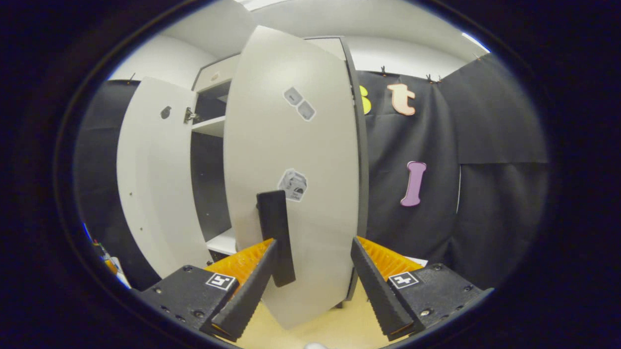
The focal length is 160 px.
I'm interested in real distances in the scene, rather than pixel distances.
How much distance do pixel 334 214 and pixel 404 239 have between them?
33.23 inches

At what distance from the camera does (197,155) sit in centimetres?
42.0

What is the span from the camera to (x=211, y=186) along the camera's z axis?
49.7cm

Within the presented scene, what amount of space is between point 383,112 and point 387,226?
0.79 meters

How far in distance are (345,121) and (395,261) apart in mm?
293

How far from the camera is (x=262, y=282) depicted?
0.289 feet

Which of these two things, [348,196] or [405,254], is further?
[405,254]

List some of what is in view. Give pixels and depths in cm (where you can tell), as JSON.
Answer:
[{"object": "shoe cabinet", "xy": [210, 125], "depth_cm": 38.9}, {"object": "dark handle", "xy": [276, 237]}, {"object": "pale wooden table", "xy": [334, 328]}]

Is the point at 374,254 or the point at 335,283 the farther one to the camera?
the point at 335,283

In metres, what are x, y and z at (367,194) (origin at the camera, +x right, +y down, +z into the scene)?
(0.125, 0.049, 0.326)

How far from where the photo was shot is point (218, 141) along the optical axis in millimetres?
533

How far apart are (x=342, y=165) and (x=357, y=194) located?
0.256ft

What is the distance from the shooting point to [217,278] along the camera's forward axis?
60 mm

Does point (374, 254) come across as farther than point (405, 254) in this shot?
No

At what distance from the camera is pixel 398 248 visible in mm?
817

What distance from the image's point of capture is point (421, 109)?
755 millimetres

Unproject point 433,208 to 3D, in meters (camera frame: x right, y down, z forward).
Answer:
(0.793, 0.237, 0.760)

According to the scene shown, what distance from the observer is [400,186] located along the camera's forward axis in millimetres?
819
